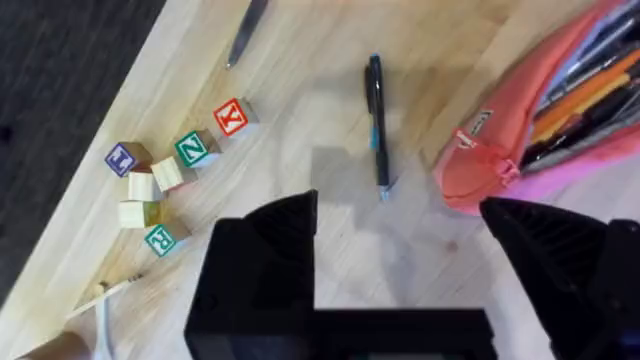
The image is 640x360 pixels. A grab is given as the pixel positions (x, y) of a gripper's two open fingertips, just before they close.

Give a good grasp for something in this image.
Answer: [[147, 250], [198, 216]]

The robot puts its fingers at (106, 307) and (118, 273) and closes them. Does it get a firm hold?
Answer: No

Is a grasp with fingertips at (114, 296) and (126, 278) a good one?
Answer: No

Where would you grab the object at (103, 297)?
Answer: [[103, 282], [114, 305]]

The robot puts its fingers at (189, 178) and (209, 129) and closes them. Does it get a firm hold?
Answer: No

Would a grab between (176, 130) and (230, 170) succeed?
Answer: Yes

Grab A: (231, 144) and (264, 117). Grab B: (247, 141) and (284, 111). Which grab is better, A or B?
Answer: A

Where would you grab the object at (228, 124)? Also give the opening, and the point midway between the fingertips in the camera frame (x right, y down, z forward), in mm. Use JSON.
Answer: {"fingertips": [[223, 136], [258, 103]], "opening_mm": 53, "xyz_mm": [-81, -68, 389]}

